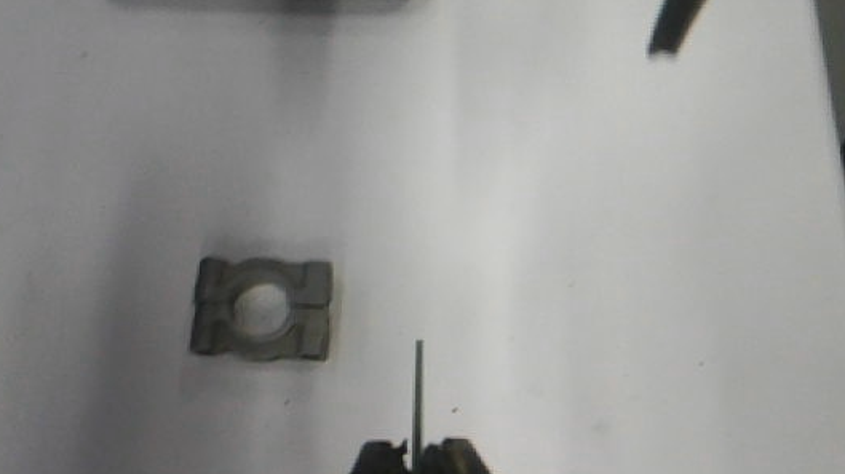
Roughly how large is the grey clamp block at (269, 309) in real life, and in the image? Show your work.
Real size ≈ 5.2 cm
Edges: (196, 306), (328, 313)
Size in pixels = sqrt((328 - 196)^2 + (313 - 306)^2) = 132 px
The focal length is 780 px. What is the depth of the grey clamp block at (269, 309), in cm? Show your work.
Depth = focal length * real size / size in pixels = 780 * 5.2 / 132 = 30.7 cm
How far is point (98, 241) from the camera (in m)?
0.327
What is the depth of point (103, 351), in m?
0.311
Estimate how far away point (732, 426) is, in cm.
30.1
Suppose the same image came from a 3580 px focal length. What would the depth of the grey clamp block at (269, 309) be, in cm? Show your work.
Depth = focal length * real size / size in pixels = 3580 * 5.2 / 132 = 141.0 cm
